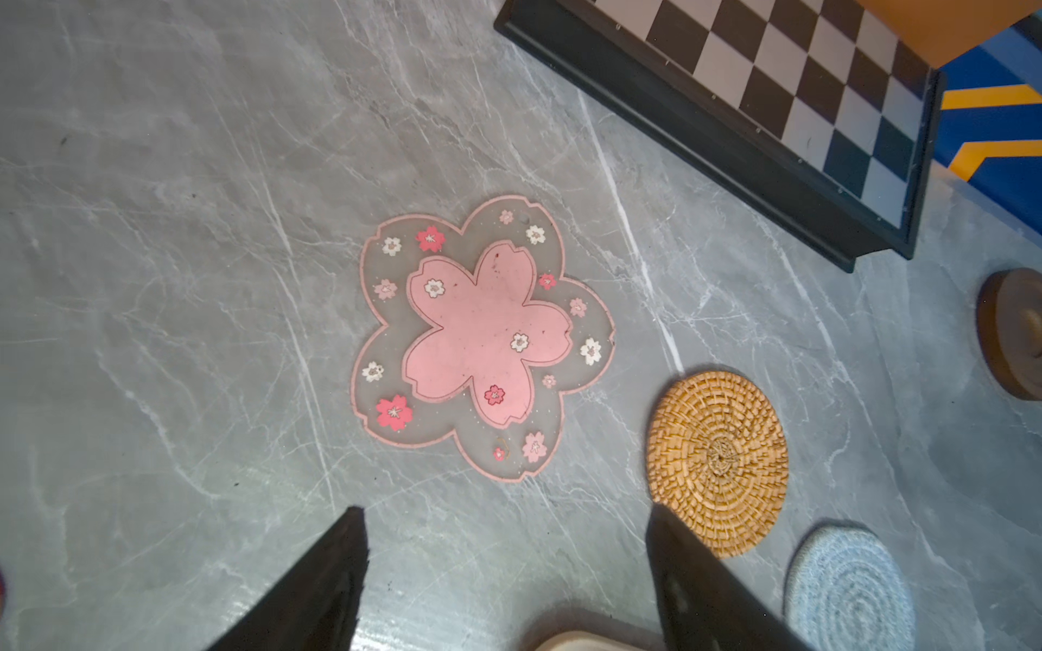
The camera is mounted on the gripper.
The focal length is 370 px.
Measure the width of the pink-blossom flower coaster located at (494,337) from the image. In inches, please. 5.5 in.
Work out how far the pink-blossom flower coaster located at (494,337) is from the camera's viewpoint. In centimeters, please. 21.1 cm.
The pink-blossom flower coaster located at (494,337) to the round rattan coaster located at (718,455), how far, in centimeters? 16.1 cm.
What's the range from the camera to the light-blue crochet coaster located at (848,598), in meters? 0.248 m.
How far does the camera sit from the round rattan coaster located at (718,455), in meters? 0.233 m.
